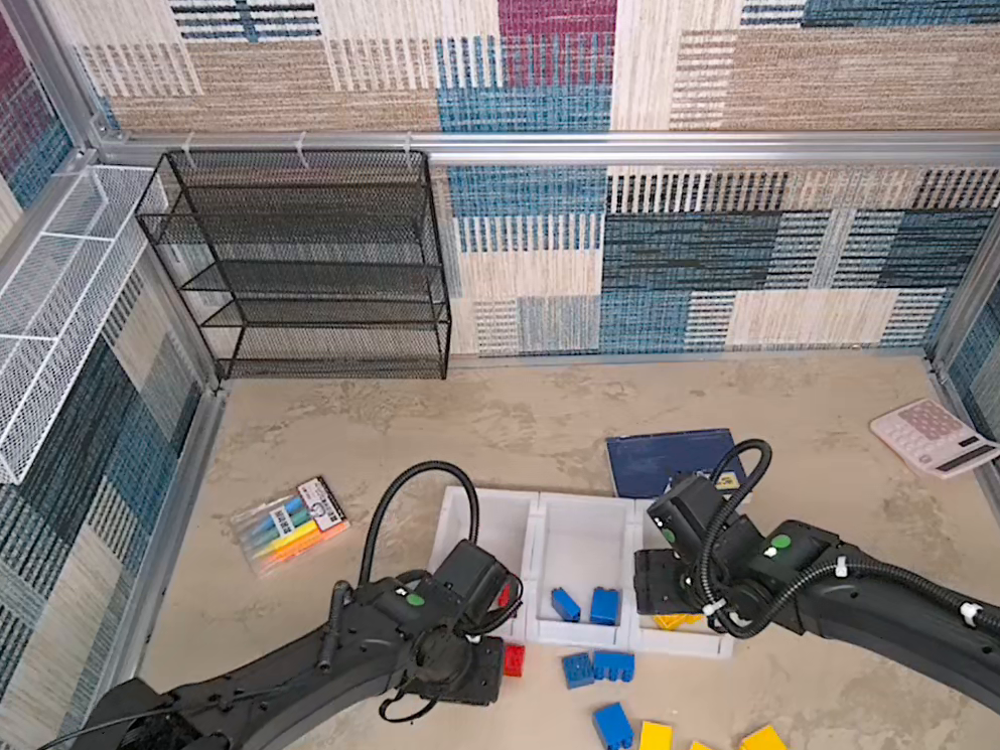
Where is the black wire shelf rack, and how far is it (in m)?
(283, 262), 1.112 m
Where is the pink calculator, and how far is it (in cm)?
(945, 445), 108.8 cm
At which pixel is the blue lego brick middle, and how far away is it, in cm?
(611, 722), 85.6 cm
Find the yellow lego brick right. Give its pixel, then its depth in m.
(763, 749), 0.828 m
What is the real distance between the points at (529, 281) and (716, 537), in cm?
61.8
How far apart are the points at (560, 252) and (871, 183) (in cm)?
43.5
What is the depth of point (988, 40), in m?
0.88
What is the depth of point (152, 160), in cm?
91.9
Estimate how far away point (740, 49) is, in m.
0.89
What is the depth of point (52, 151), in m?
0.89
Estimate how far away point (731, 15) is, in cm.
85.6
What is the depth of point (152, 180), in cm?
90.6
